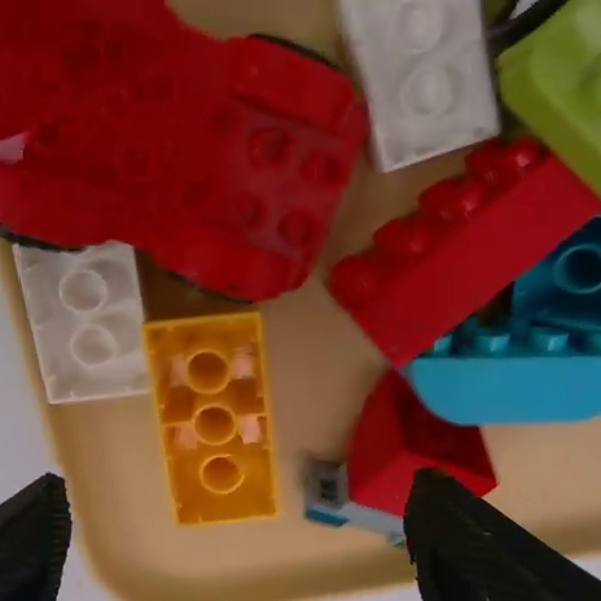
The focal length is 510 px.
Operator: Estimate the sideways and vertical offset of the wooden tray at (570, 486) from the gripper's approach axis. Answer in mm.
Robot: The alignment correction needed for the wooden tray at (570, 486) in the tool frame is 119 millimeters to the right and 62 millimeters down.
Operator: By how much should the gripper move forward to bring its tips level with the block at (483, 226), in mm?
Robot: About 50 millimeters.
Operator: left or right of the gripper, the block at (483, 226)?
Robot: Right, no doubt.
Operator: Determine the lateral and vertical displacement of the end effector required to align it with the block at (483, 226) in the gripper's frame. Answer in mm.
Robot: Aligning the claw with the block at (483, 226) in the tool frame takes 59 millimeters to the right and 38 millimeters up.
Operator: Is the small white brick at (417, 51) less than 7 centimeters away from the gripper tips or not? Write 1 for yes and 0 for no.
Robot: 0
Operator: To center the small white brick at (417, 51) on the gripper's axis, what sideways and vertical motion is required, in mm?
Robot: It's 45 millimeters to the right and 77 millimeters up.
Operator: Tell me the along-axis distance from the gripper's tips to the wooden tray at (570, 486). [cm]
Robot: Approximately 6.5 centimeters.
